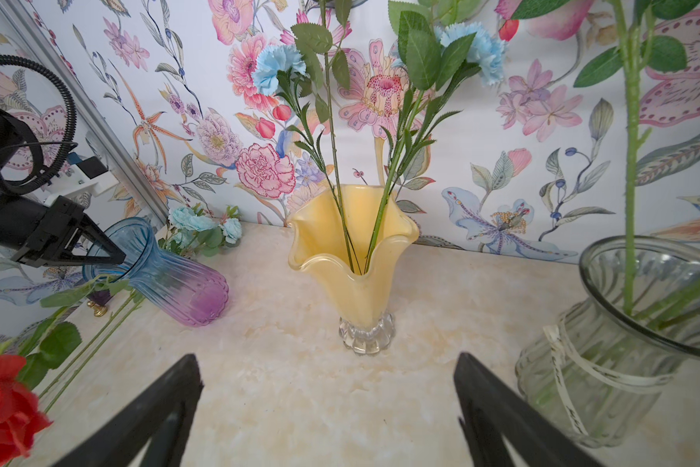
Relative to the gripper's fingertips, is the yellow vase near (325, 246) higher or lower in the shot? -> In the shot, the yellow vase near (325, 246) appears higher than the gripper's fingertips.
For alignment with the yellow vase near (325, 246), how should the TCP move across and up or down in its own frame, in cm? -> The sideways and vertical offset from the gripper's axis to the yellow vase near (325, 246) is 0.4 cm left and 9.3 cm down.
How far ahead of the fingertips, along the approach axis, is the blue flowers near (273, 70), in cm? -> In the pointing direction, the distance still to close between the jaws and the blue flowers near (273, 70) is 29.0 cm.
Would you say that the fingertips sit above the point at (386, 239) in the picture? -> No.
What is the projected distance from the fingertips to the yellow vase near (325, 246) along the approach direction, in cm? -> Projected onto the approach axis, the distance from the fingertips to the yellow vase near (325, 246) comes to 23.7 cm.
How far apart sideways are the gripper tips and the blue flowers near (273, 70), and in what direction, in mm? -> The lateral move that lines the hand up with the blue flowers near (273, 70) is 66 mm left.
